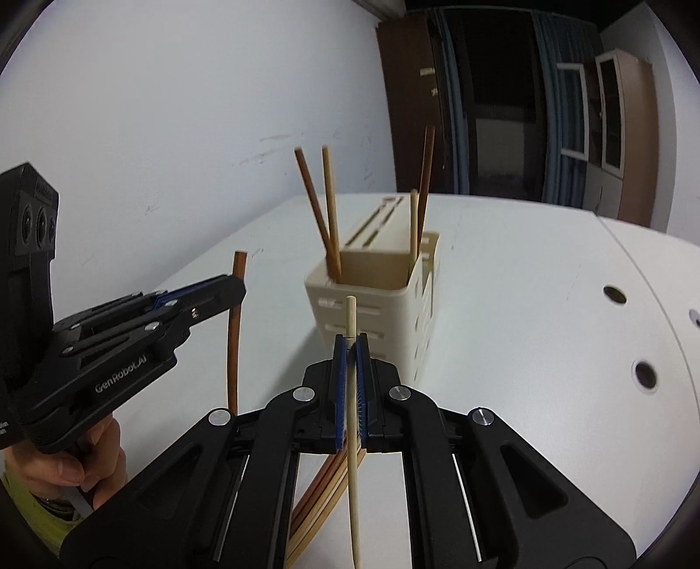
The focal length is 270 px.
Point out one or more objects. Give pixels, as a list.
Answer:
- pale chopstick [351, 438]
- slotted block [376, 223]

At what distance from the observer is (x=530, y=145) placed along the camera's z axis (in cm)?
236.6

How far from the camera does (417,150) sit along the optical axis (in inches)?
78.38

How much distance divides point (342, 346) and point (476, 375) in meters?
0.236

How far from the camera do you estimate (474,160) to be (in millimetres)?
2738

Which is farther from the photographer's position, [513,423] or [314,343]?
[314,343]

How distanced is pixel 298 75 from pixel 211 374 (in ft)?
4.133

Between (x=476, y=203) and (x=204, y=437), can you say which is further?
(x=476, y=203)

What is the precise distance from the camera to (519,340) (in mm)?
297

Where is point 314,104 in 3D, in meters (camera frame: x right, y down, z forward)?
(-0.163, -0.854, 1.118)

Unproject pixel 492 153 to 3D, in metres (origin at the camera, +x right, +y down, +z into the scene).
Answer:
(1.781, -1.521, 2.693)

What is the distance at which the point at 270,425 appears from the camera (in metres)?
0.063

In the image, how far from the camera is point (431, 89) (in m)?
1.618

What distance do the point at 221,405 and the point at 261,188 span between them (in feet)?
2.814

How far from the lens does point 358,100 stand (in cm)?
147.0

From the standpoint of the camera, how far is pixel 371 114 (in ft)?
5.380

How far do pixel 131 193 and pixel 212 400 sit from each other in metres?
0.618

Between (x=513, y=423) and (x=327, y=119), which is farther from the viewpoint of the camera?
(x=327, y=119)
